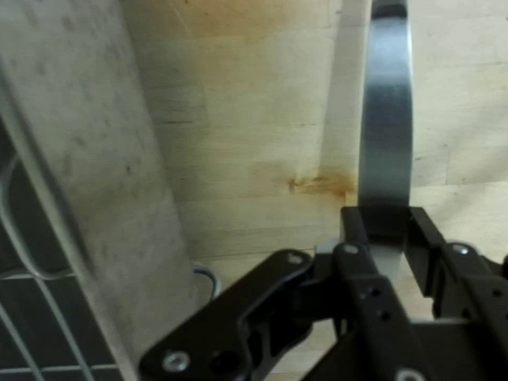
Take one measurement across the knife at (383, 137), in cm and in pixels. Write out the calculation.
True size ≈ 2.0 cm
Endpoints: (360, 137), (413, 139)
Size in the image = √((413 - 360)² + (139 - 137)²) = 53 px
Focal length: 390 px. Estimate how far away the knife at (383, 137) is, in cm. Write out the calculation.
Distance = focal length · true size / size in the image = 390 · 2.0 / 53 = 14.7 cm
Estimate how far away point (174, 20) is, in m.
0.193
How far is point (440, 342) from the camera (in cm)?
8.9
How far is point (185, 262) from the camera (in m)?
0.189
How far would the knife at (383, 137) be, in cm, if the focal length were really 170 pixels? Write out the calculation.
Distance = focal length · true size / size in the image = 170 · 2.0 / 53 = 6.4 cm
